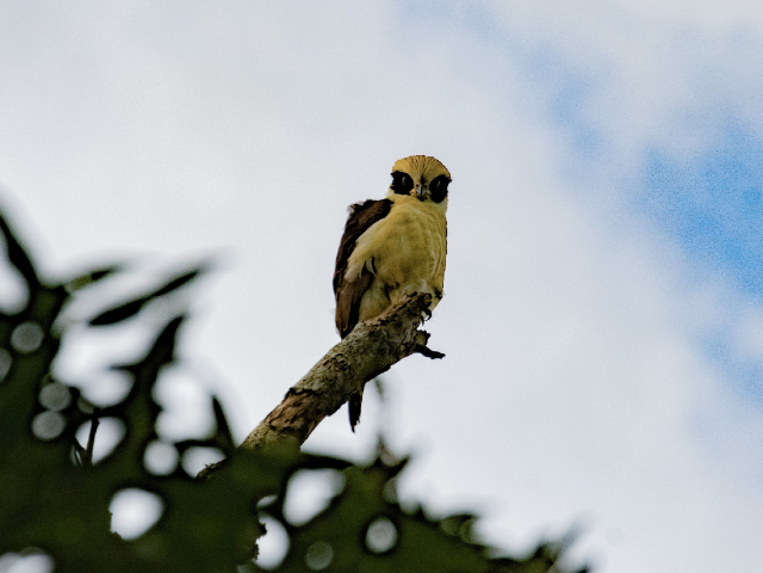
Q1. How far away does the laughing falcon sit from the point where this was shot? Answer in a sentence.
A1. It's 1.78 meters away.

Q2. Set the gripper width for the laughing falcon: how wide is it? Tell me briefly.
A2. 0.17 meters

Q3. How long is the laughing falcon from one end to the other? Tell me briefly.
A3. Best guess, 0.45 meters.

